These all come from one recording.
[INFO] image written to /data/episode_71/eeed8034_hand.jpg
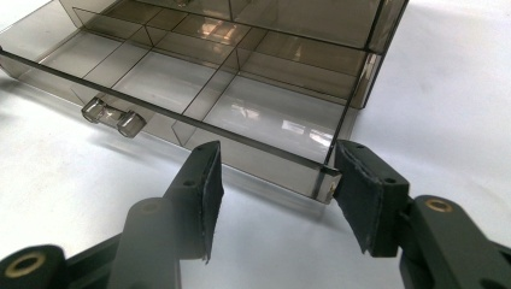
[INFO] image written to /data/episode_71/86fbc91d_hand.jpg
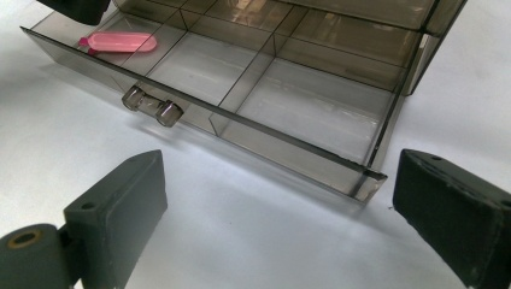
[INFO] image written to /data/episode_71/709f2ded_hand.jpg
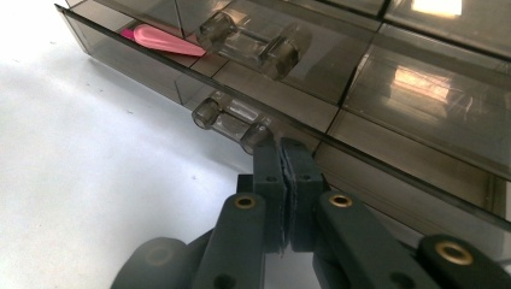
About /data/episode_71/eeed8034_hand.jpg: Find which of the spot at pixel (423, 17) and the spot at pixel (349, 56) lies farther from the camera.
The spot at pixel (423, 17).

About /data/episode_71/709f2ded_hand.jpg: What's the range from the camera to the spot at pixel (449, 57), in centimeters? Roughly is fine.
Around 6 centimeters.

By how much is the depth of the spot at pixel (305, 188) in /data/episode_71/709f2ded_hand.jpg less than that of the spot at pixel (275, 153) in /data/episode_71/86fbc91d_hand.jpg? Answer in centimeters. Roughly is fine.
6 centimeters.

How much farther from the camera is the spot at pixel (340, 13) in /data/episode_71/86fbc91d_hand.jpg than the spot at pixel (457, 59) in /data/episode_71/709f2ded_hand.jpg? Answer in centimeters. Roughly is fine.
6 centimeters.

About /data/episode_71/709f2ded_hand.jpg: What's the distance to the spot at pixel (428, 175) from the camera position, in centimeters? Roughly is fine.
Around 10 centimeters.

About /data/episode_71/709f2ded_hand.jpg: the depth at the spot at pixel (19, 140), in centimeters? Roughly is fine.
Around 13 centimeters.

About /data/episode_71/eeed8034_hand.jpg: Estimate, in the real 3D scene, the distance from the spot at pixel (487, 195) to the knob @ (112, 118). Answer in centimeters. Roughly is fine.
Around 17 centimeters.

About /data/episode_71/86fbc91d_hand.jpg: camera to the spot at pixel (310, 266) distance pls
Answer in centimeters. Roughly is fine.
Around 11 centimeters.

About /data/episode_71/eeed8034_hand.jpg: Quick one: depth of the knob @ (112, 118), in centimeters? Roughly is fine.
Around 12 centimeters.

